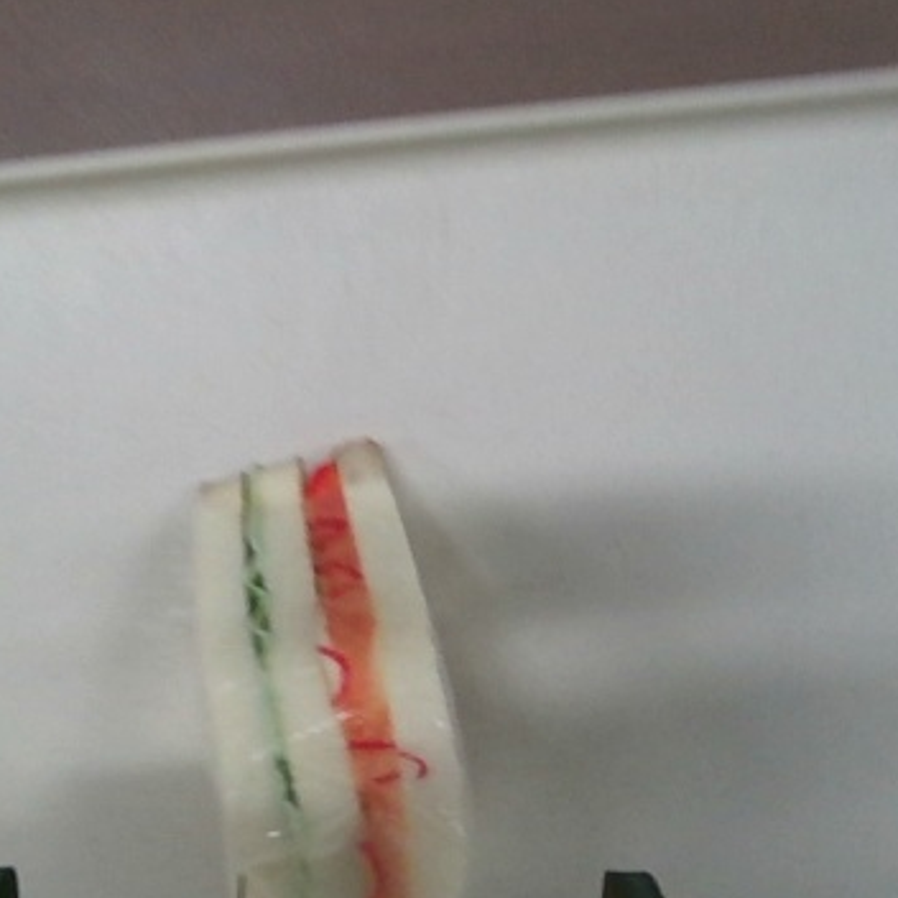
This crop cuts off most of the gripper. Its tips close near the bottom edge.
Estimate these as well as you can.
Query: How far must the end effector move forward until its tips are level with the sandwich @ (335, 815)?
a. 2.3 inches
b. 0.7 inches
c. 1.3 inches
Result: c
